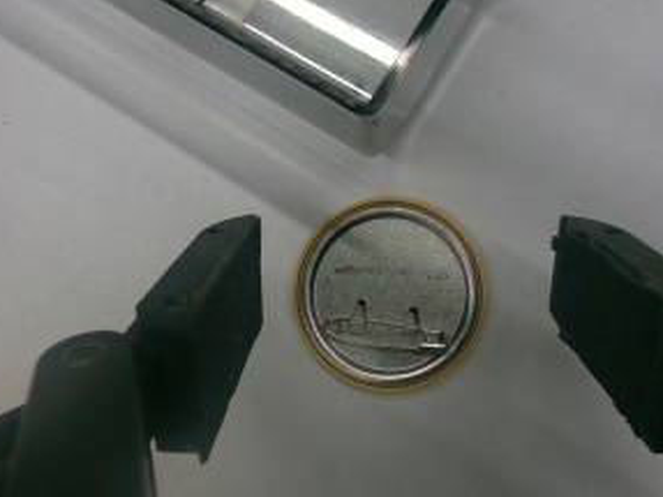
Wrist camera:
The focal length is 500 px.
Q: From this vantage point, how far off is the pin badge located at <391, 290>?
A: 0.118 m
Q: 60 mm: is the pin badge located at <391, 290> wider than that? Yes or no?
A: no
